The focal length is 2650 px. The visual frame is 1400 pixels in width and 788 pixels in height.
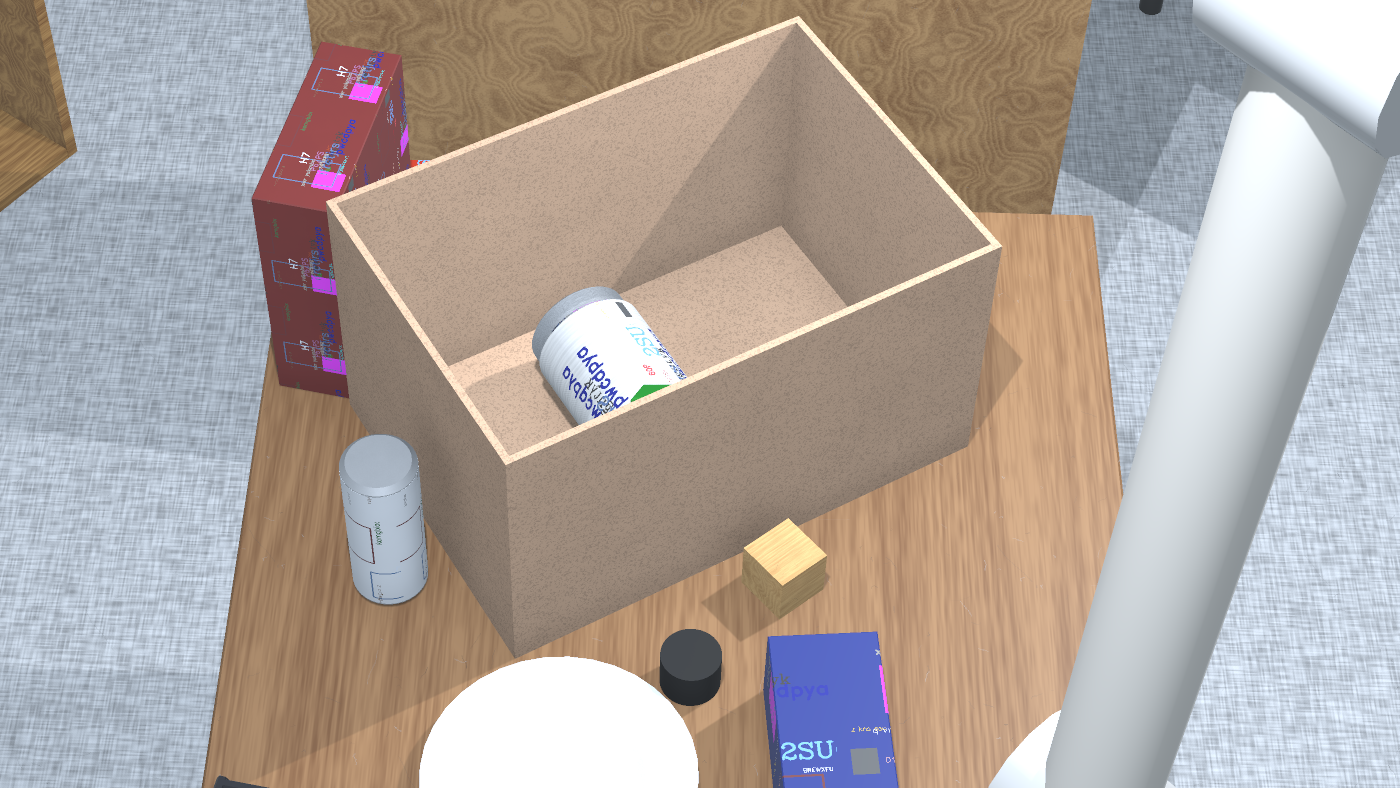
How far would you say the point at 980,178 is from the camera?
7.825ft

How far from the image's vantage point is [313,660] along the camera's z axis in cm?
182.8

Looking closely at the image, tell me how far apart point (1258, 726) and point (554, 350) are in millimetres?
997

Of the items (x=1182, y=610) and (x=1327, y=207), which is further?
(x=1182, y=610)

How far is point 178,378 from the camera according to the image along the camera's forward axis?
111.28 inches

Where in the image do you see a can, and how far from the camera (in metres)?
(384,518), 1.776 metres

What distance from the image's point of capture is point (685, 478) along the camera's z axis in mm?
1786

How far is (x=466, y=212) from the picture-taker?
187.9 cm

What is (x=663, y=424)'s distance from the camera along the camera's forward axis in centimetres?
172.5

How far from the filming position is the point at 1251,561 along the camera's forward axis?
2713 mm

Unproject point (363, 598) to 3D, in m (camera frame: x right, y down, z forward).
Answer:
(-0.237, 0.144, 1.862)

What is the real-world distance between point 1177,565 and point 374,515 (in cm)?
64.0

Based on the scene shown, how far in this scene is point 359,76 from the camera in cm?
190.0

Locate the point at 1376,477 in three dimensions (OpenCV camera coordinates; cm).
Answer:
(71.2, 8.8, 278.6)

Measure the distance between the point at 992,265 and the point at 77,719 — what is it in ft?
3.839

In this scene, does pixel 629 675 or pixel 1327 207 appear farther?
pixel 629 675

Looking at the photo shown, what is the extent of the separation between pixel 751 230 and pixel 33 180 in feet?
3.995

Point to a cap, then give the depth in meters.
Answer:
[690, 667], 1.795 meters

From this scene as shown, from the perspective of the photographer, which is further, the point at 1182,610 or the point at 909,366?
the point at 909,366
